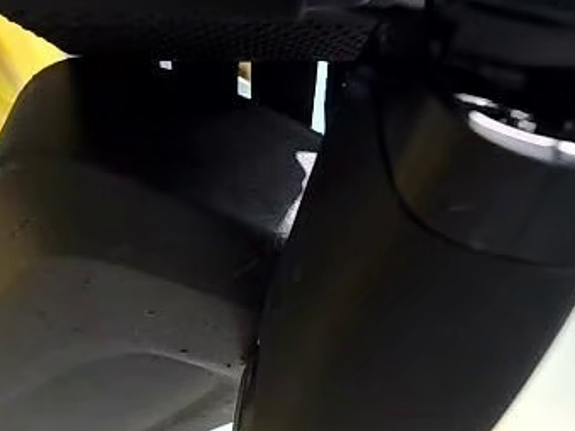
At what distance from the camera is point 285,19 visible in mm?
62

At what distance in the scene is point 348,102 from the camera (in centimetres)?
7.5

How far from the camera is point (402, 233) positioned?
0.232 feet

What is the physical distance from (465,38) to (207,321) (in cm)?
6.7

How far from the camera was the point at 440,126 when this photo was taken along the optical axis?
6.3 centimetres

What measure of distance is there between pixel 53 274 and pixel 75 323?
1.3 centimetres

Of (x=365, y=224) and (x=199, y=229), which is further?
(x=199, y=229)

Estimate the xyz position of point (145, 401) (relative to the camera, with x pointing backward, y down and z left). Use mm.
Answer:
(-126, 44, 34)

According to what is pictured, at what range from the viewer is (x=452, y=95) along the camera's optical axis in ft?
0.21

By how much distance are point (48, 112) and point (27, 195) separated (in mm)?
17

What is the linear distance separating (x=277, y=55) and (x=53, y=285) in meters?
0.06

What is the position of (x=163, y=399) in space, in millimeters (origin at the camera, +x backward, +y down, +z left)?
(-126, 44, 30)

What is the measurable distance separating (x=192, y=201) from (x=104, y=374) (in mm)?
48

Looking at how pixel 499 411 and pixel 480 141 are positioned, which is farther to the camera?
pixel 499 411

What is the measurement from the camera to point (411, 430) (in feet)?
0.29

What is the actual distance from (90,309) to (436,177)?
72mm

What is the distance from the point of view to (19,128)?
0.325 ft

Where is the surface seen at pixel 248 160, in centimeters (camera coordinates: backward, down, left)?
(-10.3, -1.1, 0.8)

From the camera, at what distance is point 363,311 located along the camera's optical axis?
7.9 centimetres

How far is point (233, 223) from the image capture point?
0.10m

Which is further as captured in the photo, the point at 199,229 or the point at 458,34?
the point at 199,229
